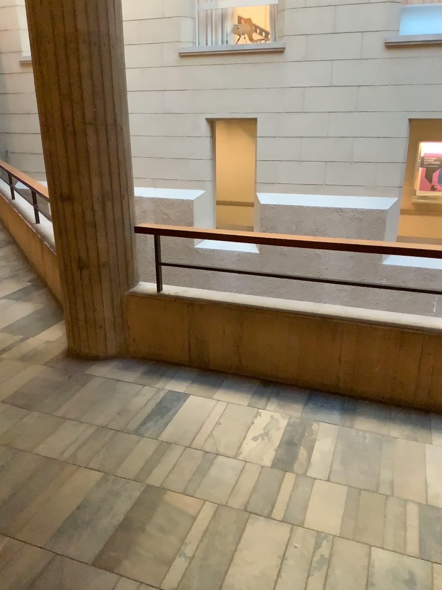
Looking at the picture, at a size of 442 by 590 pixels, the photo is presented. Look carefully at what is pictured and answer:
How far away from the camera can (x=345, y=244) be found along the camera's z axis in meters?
2.78

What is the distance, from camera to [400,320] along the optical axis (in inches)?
107

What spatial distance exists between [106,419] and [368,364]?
1.53m

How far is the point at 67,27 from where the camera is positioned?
269 centimetres

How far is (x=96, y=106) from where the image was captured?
2.85 metres

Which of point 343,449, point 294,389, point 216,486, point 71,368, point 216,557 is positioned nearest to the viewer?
point 216,557

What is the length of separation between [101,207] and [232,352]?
1235 millimetres

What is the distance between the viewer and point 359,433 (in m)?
2.58

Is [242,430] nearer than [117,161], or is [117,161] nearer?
[242,430]

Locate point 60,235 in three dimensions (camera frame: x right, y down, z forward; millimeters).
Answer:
(-1036, -345, 3160)

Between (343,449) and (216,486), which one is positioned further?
(343,449)

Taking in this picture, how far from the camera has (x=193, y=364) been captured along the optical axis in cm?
328

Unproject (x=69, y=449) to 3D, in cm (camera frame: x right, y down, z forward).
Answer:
(-76, 81, 246)

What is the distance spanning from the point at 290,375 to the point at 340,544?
48.0 inches

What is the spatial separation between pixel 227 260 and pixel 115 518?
1.64 m

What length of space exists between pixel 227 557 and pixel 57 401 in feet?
4.81

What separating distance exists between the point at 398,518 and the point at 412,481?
256 mm

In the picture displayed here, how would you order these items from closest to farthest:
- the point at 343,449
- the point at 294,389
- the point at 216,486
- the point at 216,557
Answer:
1. the point at 216,557
2. the point at 216,486
3. the point at 343,449
4. the point at 294,389

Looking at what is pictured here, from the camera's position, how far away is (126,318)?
337 centimetres

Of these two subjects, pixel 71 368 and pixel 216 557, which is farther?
pixel 71 368

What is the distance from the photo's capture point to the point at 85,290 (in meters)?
3.17

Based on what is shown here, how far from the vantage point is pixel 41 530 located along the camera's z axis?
1987mm

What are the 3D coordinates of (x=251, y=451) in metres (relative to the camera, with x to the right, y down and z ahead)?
(0.15, 0.82, 2.45)
